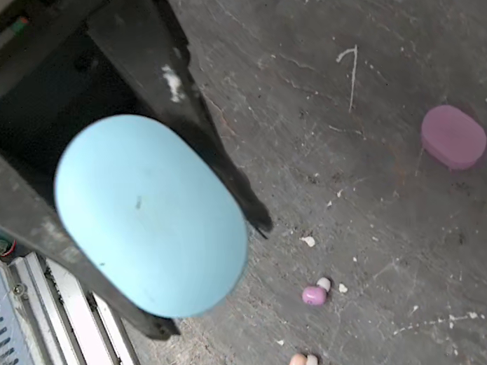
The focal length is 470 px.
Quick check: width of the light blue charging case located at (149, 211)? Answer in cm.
4.0 cm

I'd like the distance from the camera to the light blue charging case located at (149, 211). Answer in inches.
5.1 in

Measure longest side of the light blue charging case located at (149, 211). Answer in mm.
59 mm

